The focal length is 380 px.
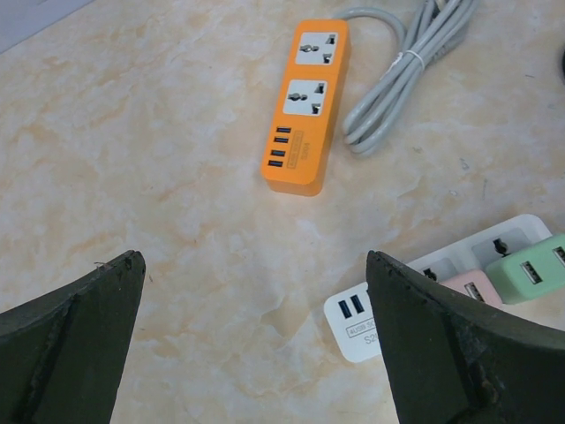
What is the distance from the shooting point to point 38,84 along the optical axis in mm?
466

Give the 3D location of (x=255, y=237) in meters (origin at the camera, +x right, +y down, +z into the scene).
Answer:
(-0.025, 0.022, 0.340)

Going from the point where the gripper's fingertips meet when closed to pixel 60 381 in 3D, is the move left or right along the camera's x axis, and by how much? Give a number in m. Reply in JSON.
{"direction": "left", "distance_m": 0.039}

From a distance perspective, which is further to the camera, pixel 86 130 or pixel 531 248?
pixel 86 130

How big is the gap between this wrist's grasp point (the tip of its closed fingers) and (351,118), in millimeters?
186

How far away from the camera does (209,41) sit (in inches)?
16.30

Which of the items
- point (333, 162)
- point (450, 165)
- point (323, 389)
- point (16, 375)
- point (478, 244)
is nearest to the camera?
point (16, 375)

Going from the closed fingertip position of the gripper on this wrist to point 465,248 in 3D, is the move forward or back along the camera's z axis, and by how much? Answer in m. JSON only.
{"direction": "forward", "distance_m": 0.120}

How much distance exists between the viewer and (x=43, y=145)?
434 mm

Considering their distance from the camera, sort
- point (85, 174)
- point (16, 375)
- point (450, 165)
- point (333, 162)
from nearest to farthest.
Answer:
point (16, 375)
point (450, 165)
point (333, 162)
point (85, 174)

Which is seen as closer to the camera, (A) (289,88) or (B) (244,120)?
(A) (289,88)

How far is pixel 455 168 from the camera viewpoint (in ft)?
1.036

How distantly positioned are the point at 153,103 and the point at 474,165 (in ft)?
1.051

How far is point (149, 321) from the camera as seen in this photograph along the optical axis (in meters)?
0.342

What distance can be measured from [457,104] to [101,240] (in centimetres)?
35.7

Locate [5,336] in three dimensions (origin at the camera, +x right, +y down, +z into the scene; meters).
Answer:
(-0.051, 0.023, 0.066)

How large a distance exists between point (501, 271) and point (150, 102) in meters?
0.364

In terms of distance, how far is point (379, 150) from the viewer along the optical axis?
0.334m

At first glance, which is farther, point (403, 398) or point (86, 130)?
point (86, 130)

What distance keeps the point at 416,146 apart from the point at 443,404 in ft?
0.872

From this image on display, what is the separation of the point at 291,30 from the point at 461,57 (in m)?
0.163

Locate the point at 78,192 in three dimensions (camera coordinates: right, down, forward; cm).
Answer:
(-22.5, -2.2, 40.2)

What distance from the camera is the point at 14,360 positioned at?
6.5 centimetres

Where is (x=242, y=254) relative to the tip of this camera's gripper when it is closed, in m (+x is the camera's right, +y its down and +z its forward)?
(-0.025, 0.019, 0.189)

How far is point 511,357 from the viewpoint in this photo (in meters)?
0.070

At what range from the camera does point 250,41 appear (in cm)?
40.0

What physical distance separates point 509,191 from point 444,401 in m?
0.255
